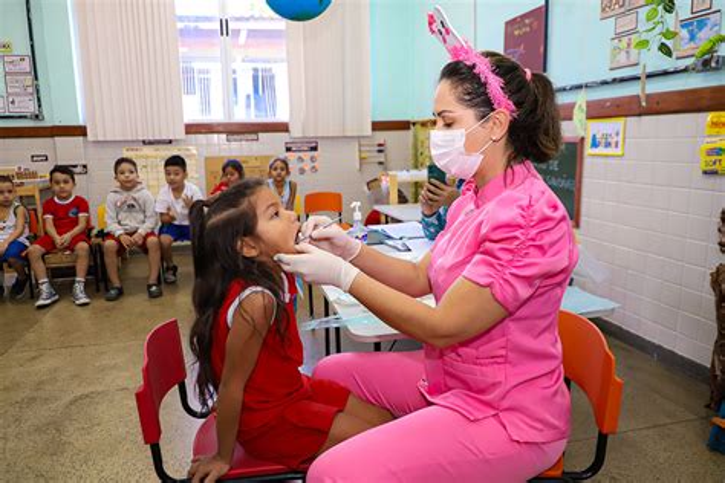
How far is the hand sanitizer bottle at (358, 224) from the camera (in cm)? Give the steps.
Endpoints: (355, 201), (364, 242)
Real span ≈ 20.6 cm
Apparent span = √((364 − 355)² + (242 − 201)²) = 42 px
Focal length ≈ 540 px
Depth = focal length × real span ÷ apparent span = 540 × 20.6 ÷ 42 = 264.9 cm
